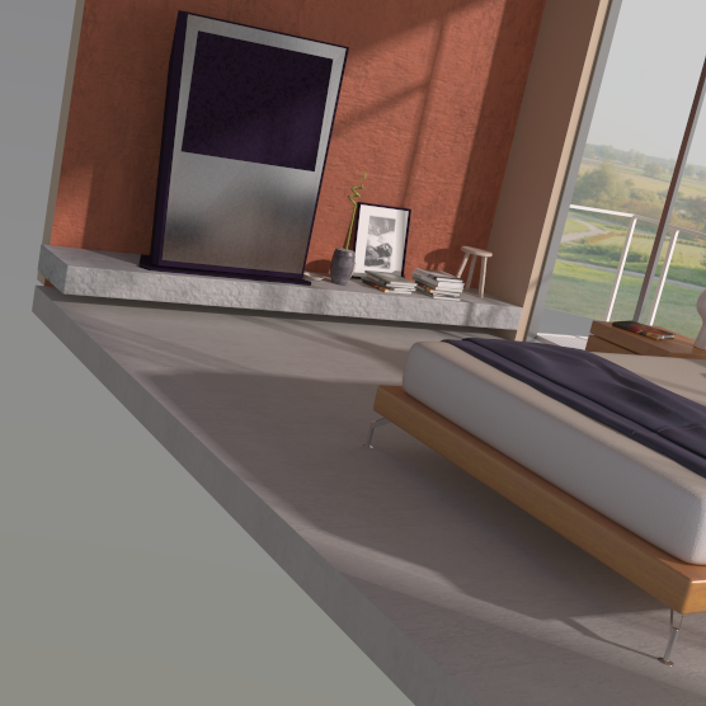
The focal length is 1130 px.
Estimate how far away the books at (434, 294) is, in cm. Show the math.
Endpoints: (415, 290), (460, 297)
Physical span: about 33.6 cm
Span in pixels = sqrt((460 - 415)^2 + (297 - 290)^2) = 46 px
Depth = focal length * physical span / span in pixels = 1130 * 33.6 / 46 = 825.4 cm
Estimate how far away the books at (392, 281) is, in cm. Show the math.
Endpoints: (361, 277), (415, 288)
Physical span: about 39.3 cm
Span in pixels = sqrt((415 - 361)^2 + (288 - 277)^2) = 55 px
Depth = focal length * physical span / span in pixels = 1130 * 39.3 / 55 = 807.4 cm
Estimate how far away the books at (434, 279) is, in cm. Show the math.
Endpoints: (411, 276), (463, 284)
Physical span: about 38.8 cm
Span in pixels = sqrt((463 - 411)^2 + (284 - 276)^2) = 53 px
Depth = focal length * physical span / span in pixels = 1130 * 38.8 / 53 = 827.2 cm
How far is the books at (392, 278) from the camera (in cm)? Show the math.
Endpoints: (362, 274), (415, 285)
Physical span: about 39.1 cm
Span in pixels = sqrt((415 - 362)^2 + (285 - 274)^2) = 54 px
Depth = focal length * physical span / span in pixels = 1130 * 39.1 / 54 = 818.2 cm
